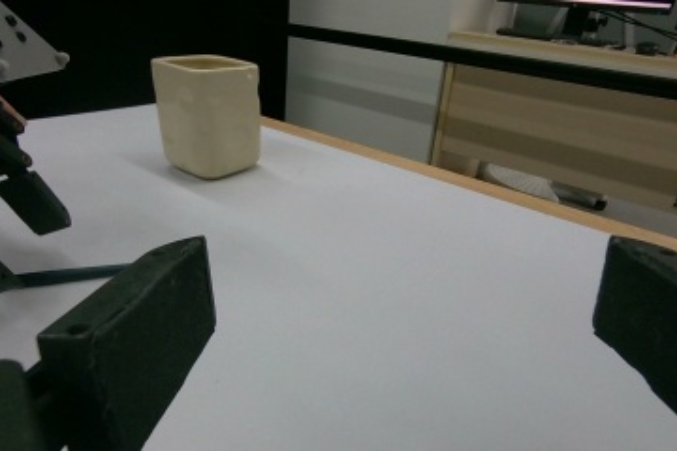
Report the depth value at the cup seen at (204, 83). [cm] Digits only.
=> 36.2
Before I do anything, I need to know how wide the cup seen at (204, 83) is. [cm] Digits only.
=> 9.6
